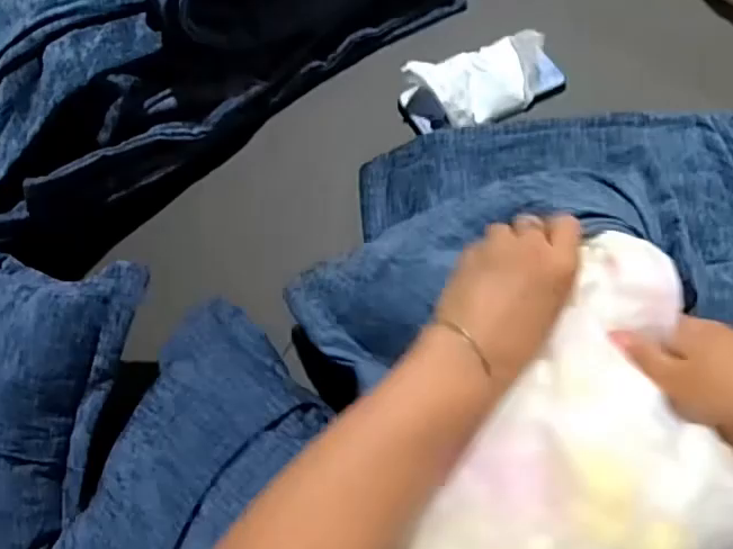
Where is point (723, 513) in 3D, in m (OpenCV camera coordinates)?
(0.206, 0.137, 0.348)

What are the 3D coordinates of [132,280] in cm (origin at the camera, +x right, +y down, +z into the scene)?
(-19.3, -0.3, 54.8)

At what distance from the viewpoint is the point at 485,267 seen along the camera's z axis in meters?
0.409

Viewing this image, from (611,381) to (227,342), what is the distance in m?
0.302

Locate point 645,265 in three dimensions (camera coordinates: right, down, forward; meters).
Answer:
(0.184, -0.009, 0.437)

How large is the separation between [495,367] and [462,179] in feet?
0.935

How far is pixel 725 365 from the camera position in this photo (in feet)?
1.224

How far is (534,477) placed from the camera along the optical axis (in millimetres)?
369

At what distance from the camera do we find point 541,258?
406 millimetres

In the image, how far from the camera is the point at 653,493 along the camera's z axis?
340 mm

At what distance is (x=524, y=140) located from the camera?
644mm

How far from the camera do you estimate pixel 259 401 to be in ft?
1.605

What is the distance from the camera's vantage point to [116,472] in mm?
482

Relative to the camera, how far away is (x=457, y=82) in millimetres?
685
